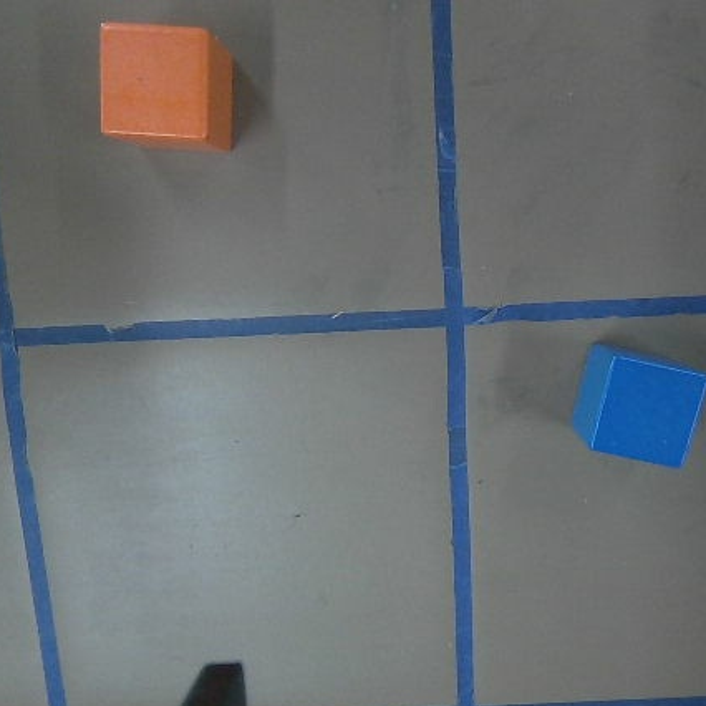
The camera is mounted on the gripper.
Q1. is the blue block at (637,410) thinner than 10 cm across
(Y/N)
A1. Y

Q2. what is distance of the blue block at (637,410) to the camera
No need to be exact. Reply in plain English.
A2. The distance between the lens and the blue block at (637,410) is 38 cm.

